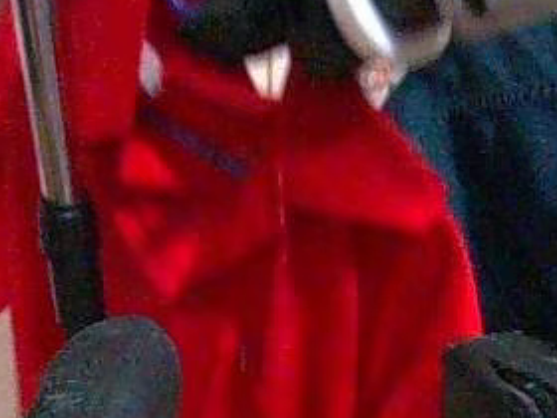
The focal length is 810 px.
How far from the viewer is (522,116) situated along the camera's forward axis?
23.10 inches

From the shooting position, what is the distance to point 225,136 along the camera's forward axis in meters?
0.382

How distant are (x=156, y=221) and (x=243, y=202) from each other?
0.049m

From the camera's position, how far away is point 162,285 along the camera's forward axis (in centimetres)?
40.9

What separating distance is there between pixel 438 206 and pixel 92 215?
0.580 feet

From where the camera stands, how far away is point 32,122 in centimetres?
39.0

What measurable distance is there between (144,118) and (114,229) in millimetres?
62

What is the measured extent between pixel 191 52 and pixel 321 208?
9.0cm

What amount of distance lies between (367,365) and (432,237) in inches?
3.28

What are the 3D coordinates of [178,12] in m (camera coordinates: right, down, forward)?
(-0.044, -0.084, 0.356)

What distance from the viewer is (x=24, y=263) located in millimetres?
455

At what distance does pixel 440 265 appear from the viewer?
0.359 m

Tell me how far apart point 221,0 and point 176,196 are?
0.108m

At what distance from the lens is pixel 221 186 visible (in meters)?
0.393

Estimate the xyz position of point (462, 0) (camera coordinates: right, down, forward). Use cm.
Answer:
(5.8, -6.5, 26.6)

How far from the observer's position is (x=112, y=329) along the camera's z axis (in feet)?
0.300

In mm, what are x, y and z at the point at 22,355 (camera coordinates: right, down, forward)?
(-157, 90, 484)

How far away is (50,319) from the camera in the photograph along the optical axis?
1.498 feet
